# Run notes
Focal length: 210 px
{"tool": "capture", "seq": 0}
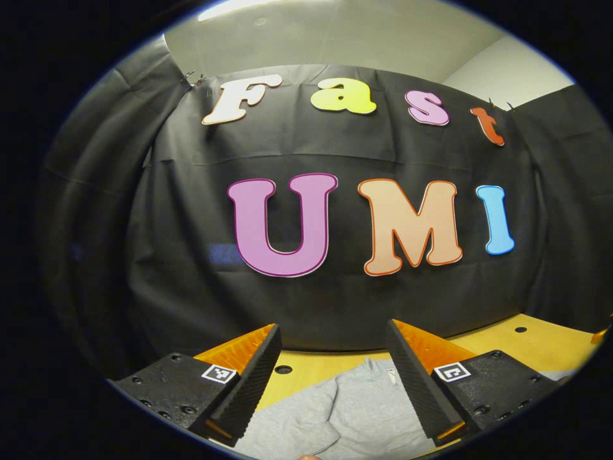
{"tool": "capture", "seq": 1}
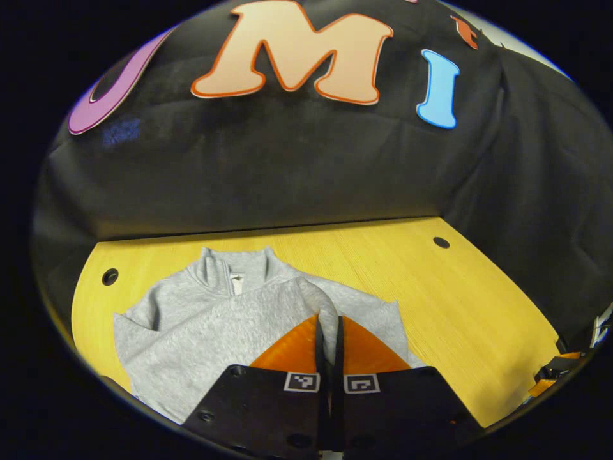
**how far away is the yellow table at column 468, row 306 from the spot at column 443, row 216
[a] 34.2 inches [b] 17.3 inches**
b

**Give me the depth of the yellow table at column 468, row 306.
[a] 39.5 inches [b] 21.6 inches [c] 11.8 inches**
c

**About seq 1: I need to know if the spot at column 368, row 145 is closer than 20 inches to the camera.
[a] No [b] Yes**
b

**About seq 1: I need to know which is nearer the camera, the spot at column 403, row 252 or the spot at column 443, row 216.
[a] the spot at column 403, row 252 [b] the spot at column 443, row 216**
a

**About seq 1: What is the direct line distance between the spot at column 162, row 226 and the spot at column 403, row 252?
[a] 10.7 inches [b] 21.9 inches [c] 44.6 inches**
b

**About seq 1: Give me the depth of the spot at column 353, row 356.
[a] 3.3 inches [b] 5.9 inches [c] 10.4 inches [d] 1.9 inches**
a

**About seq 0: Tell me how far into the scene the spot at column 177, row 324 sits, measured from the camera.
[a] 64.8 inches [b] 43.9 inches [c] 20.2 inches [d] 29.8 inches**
c

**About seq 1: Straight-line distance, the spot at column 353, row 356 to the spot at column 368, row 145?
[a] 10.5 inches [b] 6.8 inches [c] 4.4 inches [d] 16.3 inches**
d

